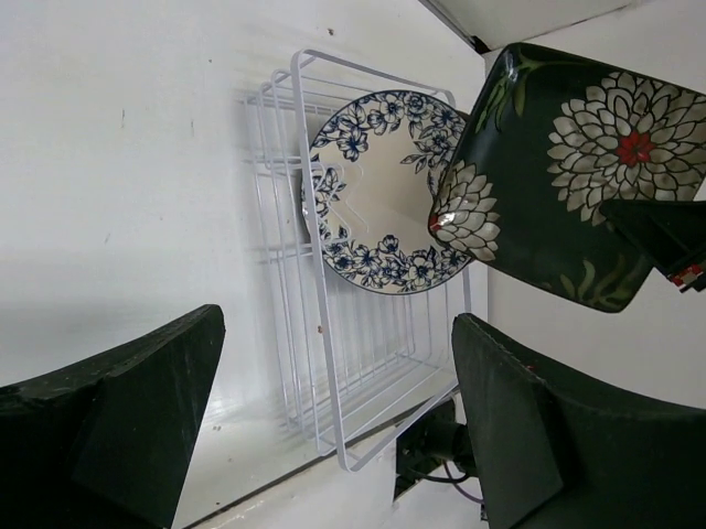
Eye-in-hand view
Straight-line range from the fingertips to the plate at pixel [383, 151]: 356 mm.
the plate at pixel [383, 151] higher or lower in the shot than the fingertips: Higher.
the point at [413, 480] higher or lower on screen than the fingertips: Lower.
